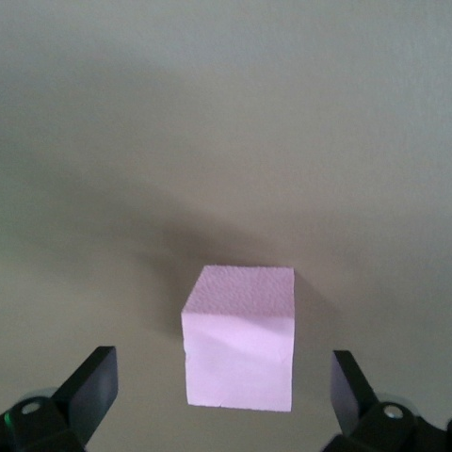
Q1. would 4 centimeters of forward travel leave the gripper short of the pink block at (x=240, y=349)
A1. No

